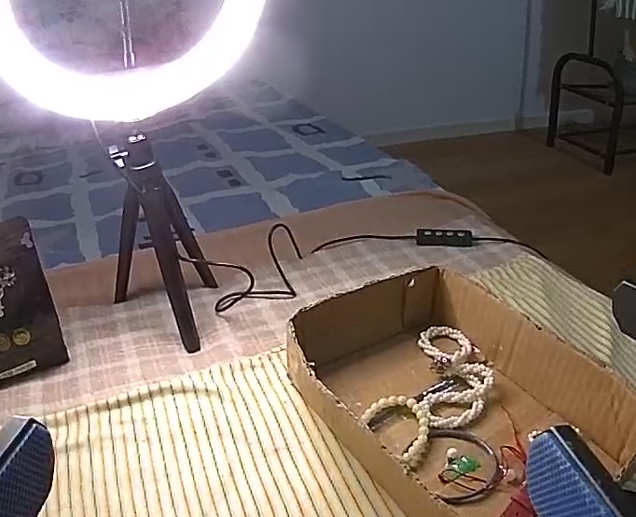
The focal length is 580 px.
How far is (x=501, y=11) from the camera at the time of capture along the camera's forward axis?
6.658 ft

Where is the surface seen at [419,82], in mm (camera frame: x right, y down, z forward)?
(379, -648, 2042)

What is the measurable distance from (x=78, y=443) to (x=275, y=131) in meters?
0.911

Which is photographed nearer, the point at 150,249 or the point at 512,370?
the point at 512,370

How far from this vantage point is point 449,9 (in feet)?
6.398

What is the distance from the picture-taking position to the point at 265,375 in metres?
0.490

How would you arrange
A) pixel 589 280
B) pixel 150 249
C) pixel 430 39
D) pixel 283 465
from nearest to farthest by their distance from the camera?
pixel 283 465 < pixel 150 249 < pixel 589 280 < pixel 430 39

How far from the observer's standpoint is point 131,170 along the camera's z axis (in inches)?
19.63

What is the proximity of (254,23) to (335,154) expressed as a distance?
589mm

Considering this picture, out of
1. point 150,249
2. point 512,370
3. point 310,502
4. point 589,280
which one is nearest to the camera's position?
point 310,502

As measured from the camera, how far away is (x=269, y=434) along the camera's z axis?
42.8cm

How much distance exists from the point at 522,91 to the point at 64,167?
1872 mm

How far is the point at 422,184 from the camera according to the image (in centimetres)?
90.5

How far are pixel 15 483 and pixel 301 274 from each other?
558 millimetres

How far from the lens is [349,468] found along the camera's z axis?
39.6 centimetres

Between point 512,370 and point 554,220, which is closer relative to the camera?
point 512,370

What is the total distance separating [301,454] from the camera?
410 mm

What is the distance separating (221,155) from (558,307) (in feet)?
2.347

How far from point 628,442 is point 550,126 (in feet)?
6.318

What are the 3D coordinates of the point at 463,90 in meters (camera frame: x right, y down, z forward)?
(0.572, -0.652, 2.126)

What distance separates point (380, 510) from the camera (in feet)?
1.189

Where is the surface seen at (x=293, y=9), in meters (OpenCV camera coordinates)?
(-0.072, -0.802, 1.738)

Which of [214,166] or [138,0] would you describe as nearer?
[138,0]
